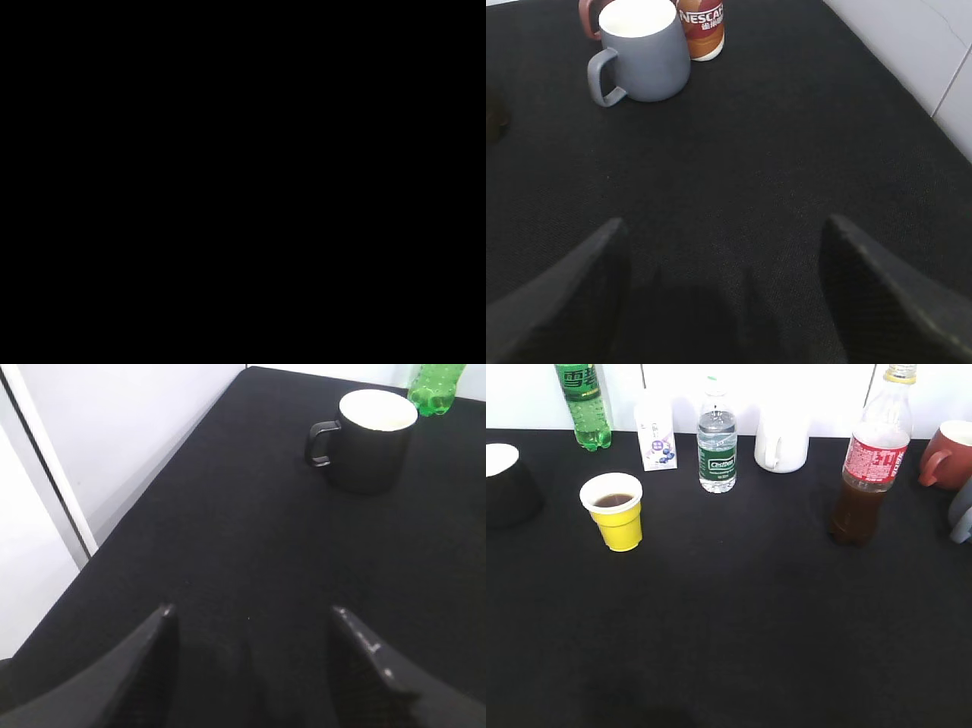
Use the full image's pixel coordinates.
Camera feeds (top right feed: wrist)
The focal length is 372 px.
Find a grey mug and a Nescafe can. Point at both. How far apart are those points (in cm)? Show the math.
Grey mug: at (638, 53), depth ≈ 32.7 cm
Nescafe can: at (702, 26), depth ≈ 37.0 cm
Gap across the image ≈ 6.6 cm
Depth gap = 37.0 - 32.7 = 4.3 cm
Straight-line distance = √(gap across the image² + depth gap²) = √(6.6² + 4.3²) = 7.9 cm
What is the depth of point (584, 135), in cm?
34.4
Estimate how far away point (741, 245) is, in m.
0.276
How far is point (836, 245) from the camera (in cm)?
10.4
